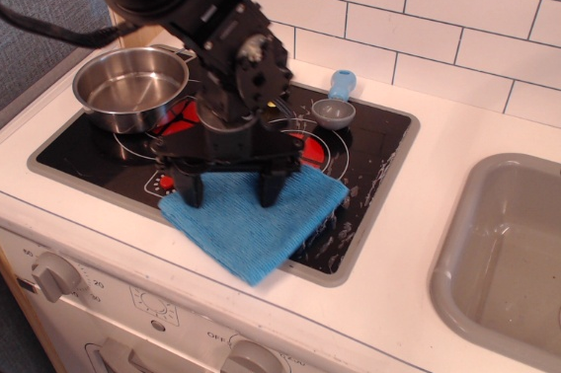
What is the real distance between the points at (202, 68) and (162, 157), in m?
0.095
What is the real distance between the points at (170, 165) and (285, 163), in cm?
7.9
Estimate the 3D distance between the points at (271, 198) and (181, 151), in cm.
8.2
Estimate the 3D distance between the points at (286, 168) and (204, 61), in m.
0.108
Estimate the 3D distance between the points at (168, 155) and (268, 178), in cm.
7.0
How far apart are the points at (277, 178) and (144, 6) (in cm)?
20.2
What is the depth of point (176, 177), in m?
0.410
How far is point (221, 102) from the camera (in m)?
0.344
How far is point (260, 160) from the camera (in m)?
0.420
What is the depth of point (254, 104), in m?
0.342
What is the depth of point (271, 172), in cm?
41.5
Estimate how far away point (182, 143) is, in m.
0.401
